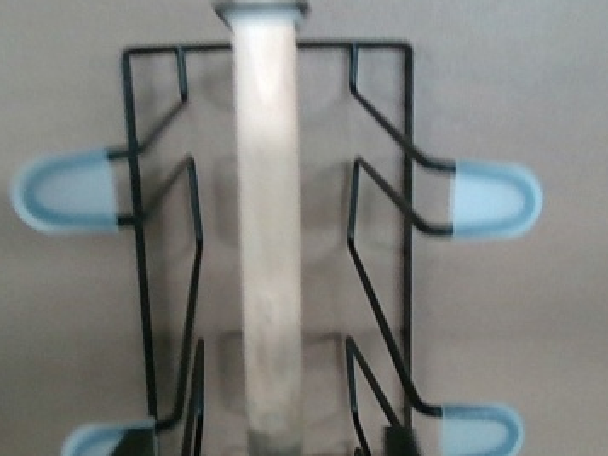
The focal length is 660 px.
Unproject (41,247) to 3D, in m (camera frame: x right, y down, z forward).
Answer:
(-0.127, 0.009, 0.320)

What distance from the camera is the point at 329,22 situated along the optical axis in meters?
0.302

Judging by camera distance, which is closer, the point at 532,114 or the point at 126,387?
the point at 532,114

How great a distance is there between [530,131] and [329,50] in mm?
105

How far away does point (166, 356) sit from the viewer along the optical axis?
0.335 m

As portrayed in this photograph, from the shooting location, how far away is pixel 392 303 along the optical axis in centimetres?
33.4

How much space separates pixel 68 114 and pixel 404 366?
0.203m

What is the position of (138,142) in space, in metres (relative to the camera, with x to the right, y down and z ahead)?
(-0.078, -0.041, 0.310)

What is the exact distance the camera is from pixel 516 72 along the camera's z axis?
0.311 m

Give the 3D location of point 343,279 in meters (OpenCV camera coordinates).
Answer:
(0.020, 0.026, 0.329)

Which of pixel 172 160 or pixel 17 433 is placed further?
pixel 17 433

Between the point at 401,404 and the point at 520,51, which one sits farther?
the point at 401,404

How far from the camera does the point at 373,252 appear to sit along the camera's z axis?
0.328 meters

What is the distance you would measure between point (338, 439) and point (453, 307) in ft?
0.303

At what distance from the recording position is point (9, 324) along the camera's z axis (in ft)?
1.076

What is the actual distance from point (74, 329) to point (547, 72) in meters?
0.263

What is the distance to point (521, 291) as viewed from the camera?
336 mm

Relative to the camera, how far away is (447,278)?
0.332 m

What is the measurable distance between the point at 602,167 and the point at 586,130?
2.1 cm

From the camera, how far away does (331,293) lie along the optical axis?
330mm

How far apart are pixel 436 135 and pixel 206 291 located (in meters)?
0.136
